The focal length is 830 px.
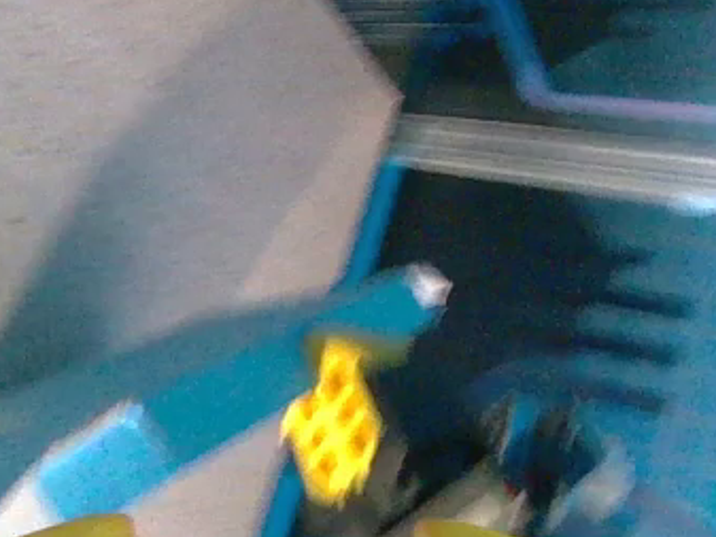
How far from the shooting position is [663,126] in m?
0.755

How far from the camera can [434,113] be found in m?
0.866

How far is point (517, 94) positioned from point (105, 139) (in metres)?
0.417

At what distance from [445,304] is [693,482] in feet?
0.880

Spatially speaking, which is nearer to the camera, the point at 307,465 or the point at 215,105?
the point at 307,465

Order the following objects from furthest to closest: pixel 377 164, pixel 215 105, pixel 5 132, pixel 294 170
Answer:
pixel 377 164
pixel 294 170
pixel 215 105
pixel 5 132

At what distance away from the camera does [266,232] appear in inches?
26.80

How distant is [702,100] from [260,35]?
1.174 feet

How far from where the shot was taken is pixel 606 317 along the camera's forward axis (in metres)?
0.780

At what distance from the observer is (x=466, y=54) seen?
0.726 meters

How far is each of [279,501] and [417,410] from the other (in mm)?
557

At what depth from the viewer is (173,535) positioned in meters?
0.646

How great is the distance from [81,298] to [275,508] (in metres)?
0.377

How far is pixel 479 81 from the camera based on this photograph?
0.773 metres

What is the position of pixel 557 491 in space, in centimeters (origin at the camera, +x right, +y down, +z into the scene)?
(6.1, 6.9, 26.5)

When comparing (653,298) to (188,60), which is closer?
(188,60)

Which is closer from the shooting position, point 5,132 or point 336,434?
point 336,434

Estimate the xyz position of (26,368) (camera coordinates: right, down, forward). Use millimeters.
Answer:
(-197, 60, 475)

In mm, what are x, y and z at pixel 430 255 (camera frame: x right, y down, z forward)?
(72, -13, 866)

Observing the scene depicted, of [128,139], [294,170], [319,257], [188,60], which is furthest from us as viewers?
[319,257]

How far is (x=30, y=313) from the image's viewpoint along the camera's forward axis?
47.0 cm

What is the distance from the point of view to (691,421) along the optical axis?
0.728 metres

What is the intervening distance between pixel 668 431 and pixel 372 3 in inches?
17.23
